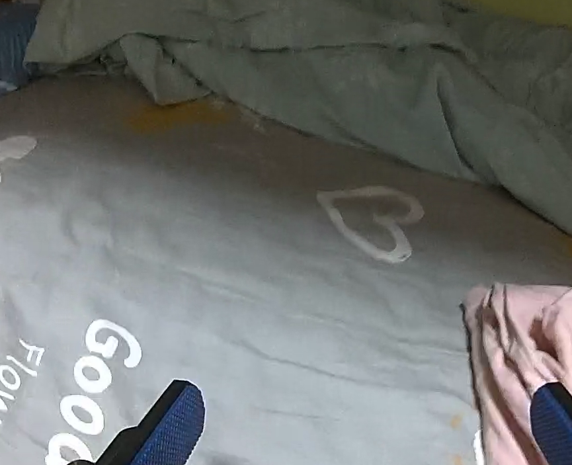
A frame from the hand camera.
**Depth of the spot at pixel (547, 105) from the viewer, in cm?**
63.7 centimetres

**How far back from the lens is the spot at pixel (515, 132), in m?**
0.480 metres

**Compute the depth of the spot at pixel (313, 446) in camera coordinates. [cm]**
19.4 centimetres

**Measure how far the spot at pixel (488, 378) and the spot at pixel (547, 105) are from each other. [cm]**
63.8 centimetres

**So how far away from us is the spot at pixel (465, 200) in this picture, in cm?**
48.6 centimetres

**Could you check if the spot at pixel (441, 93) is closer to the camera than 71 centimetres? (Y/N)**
Y

